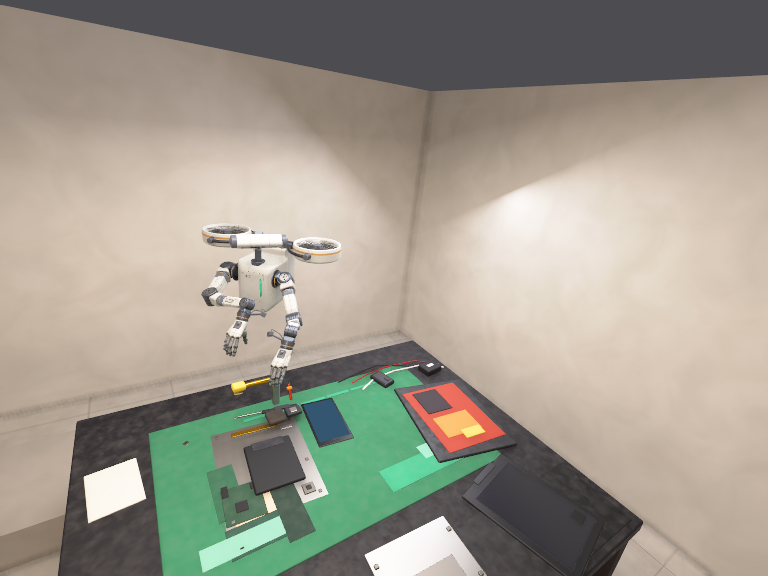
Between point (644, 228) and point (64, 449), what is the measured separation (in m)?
3.645

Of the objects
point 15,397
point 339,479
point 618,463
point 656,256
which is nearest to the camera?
point 339,479

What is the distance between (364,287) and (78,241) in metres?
2.375

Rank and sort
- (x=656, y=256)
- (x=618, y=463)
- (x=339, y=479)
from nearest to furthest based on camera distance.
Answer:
(x=339, y=479) < (x=656, y=256) < (x=618, y=463)

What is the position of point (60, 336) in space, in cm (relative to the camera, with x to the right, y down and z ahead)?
(-230.2, 34.5, 271.9)

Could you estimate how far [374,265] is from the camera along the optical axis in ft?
13.103

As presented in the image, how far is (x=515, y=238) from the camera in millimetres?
3010

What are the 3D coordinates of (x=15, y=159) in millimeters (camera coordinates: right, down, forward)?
(-2191, -764, 2272)

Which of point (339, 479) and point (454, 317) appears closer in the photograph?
point (339, 479)

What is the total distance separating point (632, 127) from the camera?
2.233m

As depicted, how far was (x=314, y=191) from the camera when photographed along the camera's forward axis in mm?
3346

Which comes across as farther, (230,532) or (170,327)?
(170,327)

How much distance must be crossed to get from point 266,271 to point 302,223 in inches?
51.06

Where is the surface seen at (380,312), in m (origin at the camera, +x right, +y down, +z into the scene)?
(-0.039, 0.274, 4.278)

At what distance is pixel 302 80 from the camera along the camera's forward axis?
9.731 ft

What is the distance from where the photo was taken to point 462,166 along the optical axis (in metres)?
3.390

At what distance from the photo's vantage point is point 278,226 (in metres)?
3.286

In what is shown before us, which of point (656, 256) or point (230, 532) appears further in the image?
point (656, 256)

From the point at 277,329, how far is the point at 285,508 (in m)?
2.296

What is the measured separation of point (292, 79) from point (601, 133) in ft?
7.280

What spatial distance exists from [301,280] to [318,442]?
2.004m

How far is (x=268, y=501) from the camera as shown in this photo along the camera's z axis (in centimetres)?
151.0

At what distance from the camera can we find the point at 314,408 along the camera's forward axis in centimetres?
203.5
